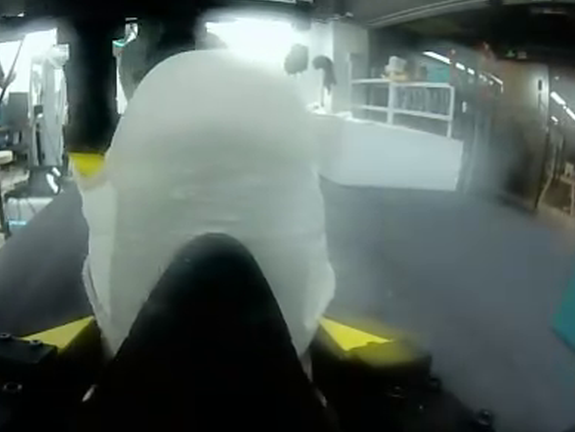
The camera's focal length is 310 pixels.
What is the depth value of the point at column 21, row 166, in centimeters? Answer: 243.3 cm
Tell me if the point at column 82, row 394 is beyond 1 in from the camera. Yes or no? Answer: yes
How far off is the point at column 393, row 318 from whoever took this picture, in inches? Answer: 6.9 in
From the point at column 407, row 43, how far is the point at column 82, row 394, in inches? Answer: 214.3 in
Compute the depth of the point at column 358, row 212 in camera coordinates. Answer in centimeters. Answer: 36.1 cm
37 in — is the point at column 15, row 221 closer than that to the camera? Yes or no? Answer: no
